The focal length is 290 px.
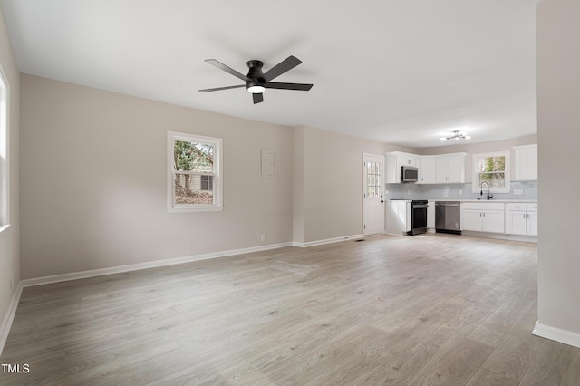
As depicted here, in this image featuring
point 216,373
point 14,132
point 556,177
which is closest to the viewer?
point 216,373

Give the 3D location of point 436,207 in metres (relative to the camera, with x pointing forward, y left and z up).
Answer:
(8.41, -4.21, -0.40)

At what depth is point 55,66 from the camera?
336 cm

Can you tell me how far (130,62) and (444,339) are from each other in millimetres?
4067

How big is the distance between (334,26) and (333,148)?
4.35 metres

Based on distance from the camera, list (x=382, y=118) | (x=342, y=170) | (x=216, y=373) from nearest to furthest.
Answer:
(x=216, y=373), (x=382, y=118), (x=342, y=170)

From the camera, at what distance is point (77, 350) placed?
2.10 meters

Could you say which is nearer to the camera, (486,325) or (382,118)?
(486,325)

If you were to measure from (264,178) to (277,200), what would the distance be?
1.84 ft

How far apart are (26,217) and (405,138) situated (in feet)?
24.8

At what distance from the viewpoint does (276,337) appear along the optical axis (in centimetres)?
229

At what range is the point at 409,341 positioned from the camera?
222 cm

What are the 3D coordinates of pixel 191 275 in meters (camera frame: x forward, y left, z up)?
(4.05, 1.36, -1.14)

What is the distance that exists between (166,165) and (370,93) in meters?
3.30

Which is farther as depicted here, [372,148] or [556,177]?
[372,148]

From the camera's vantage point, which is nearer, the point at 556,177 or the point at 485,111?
the point at 556,177

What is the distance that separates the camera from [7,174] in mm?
2684

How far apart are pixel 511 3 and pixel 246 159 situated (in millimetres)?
4295

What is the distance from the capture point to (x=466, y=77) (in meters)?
3.62

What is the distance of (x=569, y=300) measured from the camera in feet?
6.99

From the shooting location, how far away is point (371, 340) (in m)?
2.24

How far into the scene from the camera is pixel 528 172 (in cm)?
716

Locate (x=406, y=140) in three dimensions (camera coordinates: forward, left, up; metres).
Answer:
(7.96, -3.17, 1.42)
